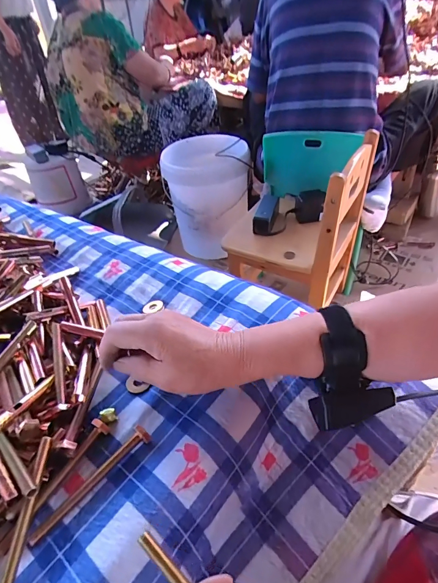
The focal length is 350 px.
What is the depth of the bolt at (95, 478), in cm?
27.1
